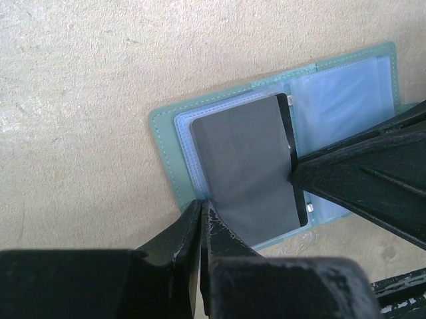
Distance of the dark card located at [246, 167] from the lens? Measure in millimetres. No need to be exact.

About 152 mm

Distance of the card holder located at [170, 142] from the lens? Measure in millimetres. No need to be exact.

About 143 mm

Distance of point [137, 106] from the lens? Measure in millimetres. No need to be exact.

About 136 mm

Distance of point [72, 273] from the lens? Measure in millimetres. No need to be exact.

About 31 mm

